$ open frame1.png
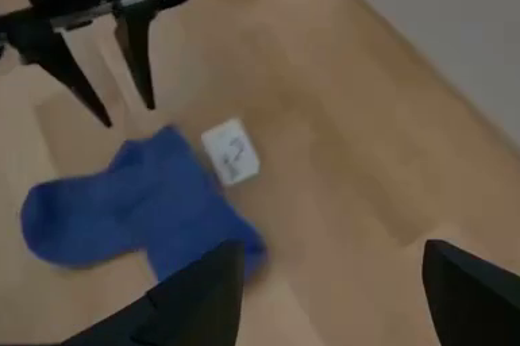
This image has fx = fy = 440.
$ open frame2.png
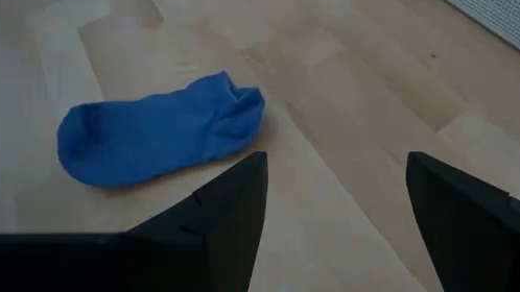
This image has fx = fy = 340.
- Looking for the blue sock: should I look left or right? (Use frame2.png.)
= left
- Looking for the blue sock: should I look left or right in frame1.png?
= left
